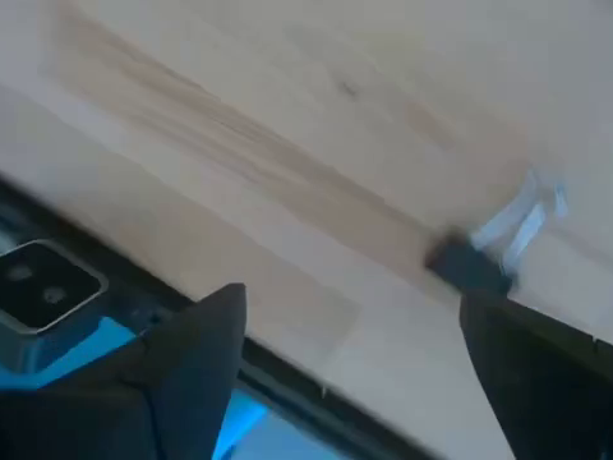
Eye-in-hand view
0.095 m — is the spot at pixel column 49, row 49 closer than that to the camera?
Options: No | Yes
No
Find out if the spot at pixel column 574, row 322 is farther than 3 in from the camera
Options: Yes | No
Yes
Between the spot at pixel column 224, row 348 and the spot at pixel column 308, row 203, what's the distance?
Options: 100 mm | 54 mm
100 mm
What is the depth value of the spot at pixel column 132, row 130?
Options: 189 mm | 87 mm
189 mm
